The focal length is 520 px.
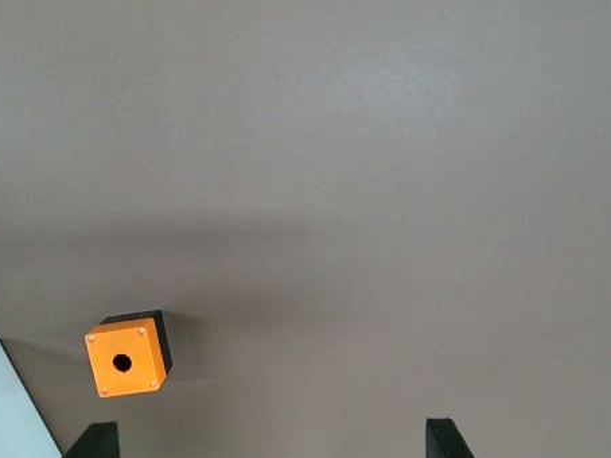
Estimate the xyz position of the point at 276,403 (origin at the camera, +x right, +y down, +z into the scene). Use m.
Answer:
(-0.037, 0.223, 0.662)

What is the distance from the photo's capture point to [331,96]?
596mm

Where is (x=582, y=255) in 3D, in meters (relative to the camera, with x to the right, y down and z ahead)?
(0.333, 0.032, 0.621)

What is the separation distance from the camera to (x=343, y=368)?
65.2 cm

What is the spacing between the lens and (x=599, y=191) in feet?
1.995

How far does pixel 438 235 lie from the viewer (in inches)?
24.44

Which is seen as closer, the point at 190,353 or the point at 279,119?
the point at 279,119

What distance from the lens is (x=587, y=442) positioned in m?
0.664

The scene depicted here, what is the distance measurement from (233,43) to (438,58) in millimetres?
231

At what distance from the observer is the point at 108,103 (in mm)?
602

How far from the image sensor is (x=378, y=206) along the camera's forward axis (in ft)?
2.023

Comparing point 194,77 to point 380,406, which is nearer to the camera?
point 194,77

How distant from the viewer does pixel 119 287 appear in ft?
2.096

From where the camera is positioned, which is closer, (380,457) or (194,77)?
(194,77)

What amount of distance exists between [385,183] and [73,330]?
1.400ft

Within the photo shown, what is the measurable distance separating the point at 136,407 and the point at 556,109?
62.8 cm

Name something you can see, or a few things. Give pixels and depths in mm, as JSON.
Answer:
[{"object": "orange cube", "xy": [125, 360], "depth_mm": 599}]

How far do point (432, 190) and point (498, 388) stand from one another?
0.268 m
